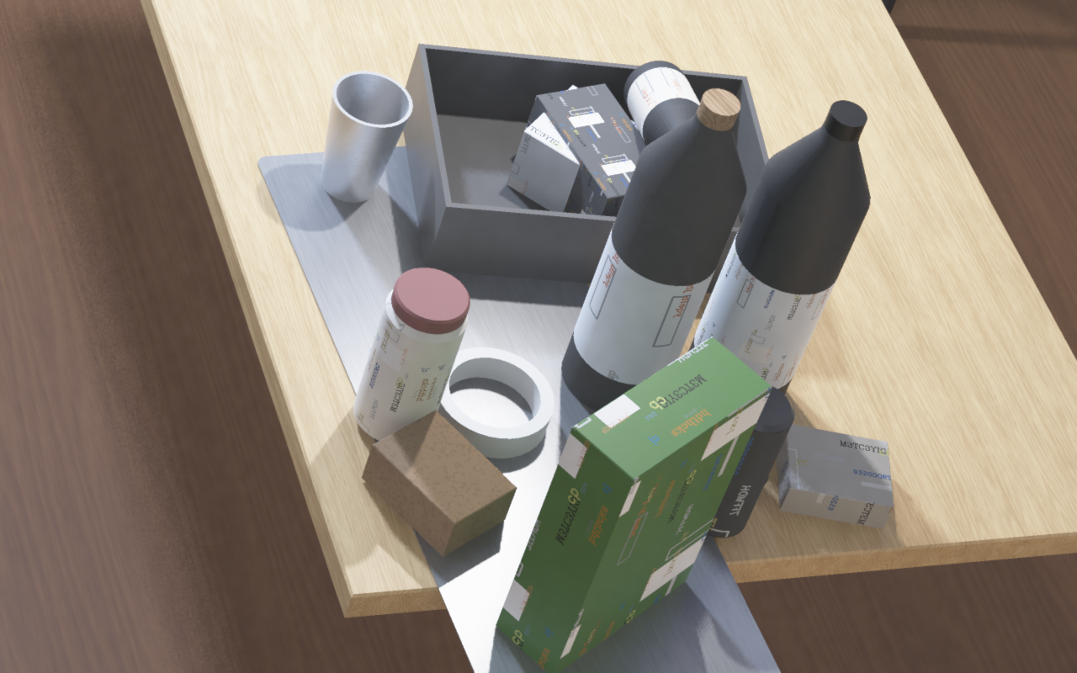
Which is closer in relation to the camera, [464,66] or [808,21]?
[464,66]

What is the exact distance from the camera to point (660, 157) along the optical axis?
8.133ft

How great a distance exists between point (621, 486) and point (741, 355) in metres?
0.36

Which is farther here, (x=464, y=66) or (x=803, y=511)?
(x=464, y=66)

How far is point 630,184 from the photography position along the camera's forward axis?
2.51m

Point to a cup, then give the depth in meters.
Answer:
(362, 133), 2.664 meters

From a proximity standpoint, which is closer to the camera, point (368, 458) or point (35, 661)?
point (368, 458)

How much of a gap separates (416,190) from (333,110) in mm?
119

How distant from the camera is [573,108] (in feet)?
9.11

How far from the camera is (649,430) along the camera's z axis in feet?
7.57

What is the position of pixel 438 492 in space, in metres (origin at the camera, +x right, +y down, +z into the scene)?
(-0.076, 0.119, 2.473)

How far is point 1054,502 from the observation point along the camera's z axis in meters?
2.70

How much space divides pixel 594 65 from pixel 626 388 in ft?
1.15

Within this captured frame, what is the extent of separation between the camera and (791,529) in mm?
2600

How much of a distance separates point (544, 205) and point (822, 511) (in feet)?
1.24

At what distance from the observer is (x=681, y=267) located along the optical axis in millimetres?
2515

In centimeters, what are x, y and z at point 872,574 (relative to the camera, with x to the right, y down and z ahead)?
(39.6, 28.2, 382.8)

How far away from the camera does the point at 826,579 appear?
380.5cm
